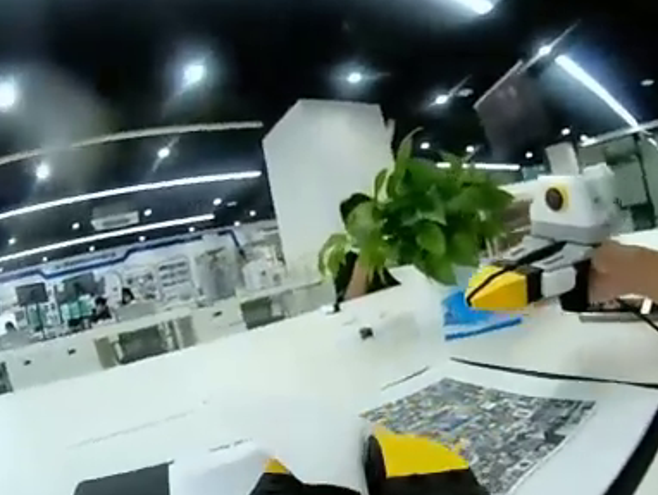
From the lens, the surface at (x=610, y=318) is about 0.390 meters away.
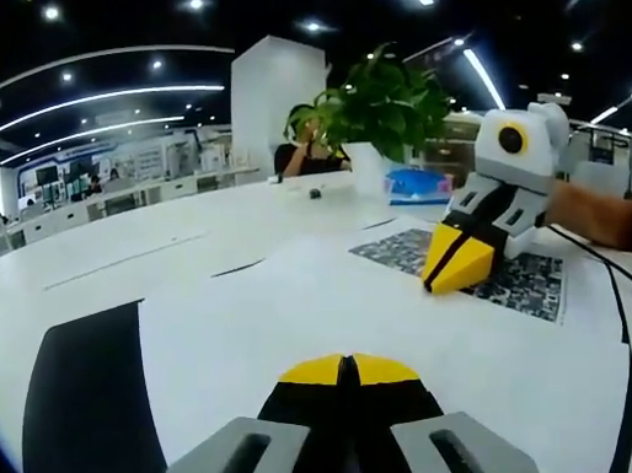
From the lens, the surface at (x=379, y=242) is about 0.283 meters away.
